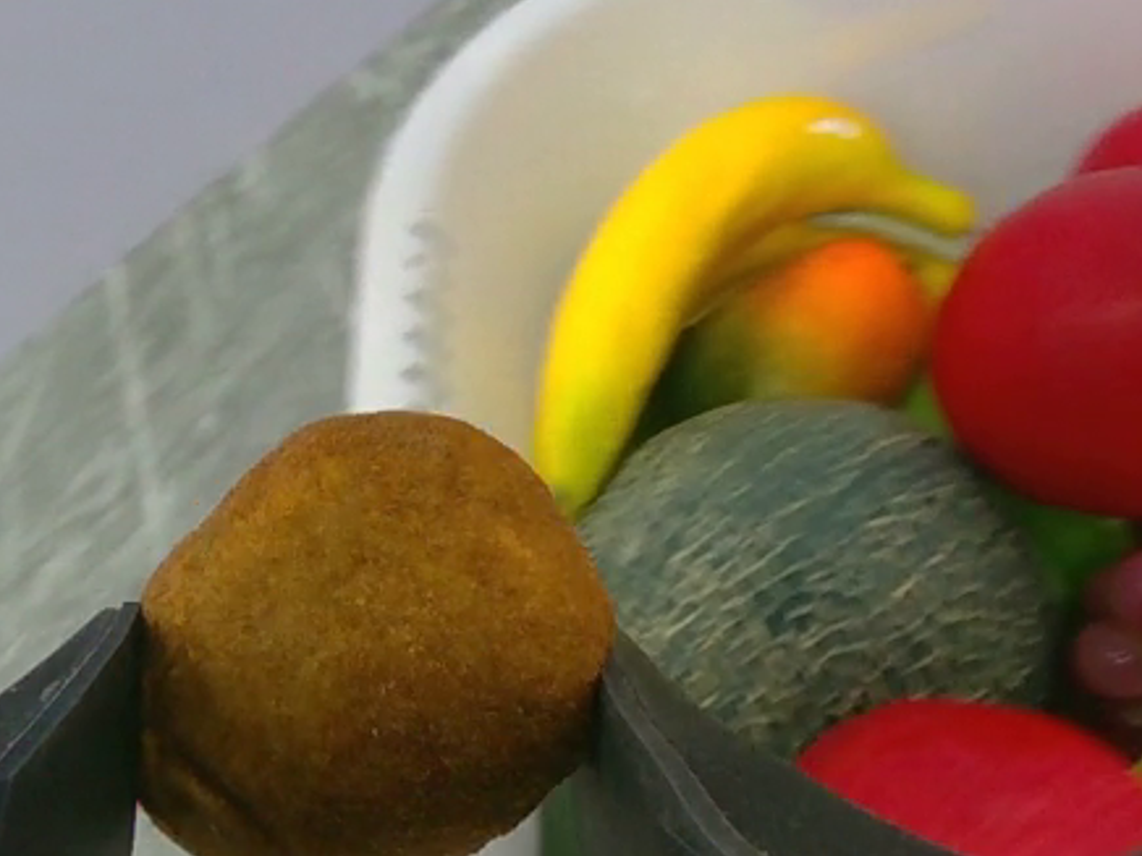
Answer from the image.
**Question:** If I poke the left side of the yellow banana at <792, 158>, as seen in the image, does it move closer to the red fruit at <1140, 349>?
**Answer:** Yes

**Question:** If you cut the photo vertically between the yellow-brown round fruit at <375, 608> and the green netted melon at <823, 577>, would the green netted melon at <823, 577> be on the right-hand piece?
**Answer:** Yes

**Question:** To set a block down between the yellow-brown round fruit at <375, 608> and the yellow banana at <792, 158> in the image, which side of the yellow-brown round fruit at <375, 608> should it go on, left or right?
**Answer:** Right

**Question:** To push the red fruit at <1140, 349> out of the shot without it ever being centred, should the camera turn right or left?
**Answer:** Left

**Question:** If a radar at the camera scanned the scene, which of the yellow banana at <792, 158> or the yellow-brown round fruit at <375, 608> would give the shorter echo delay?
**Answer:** The yellow-brown round fruit

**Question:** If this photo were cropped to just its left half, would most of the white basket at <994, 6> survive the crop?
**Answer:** No

